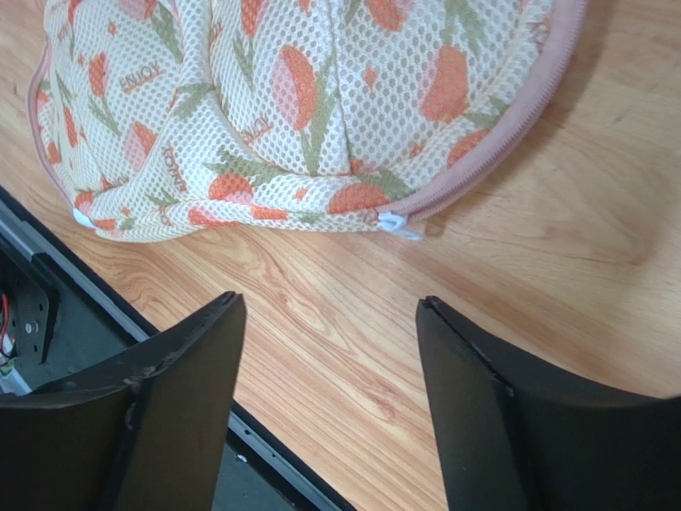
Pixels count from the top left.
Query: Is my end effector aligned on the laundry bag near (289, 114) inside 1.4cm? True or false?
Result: false
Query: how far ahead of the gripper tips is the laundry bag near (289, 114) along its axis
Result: approximately 7.7cm
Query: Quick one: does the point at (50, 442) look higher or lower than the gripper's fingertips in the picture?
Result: lower
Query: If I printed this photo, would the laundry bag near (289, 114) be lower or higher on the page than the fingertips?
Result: higher
